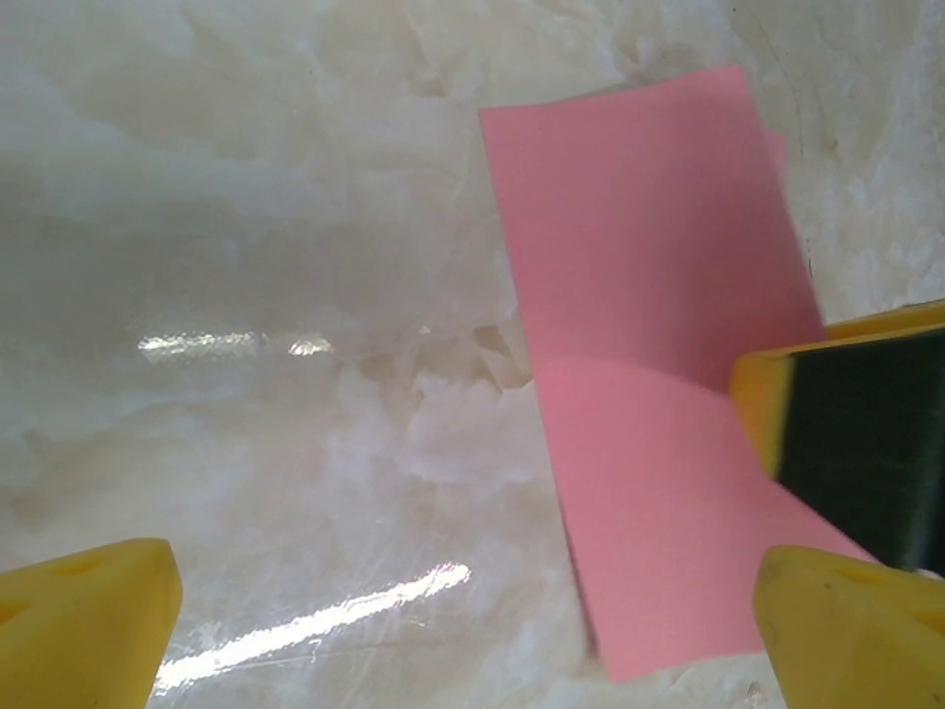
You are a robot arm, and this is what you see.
The paper at (x=657, y=265) sits on which side of the fingers, left or right? Answer: right
How much further along its pointing direction must the tool tip go to reach the level of the paper at (x=657, y=265)? Round it. Answer: 13 centimetres
Tell me whether the hand should shift up or down, as the wrist camera sees it, to point at the paper at (x=657, y=265). Answer: up
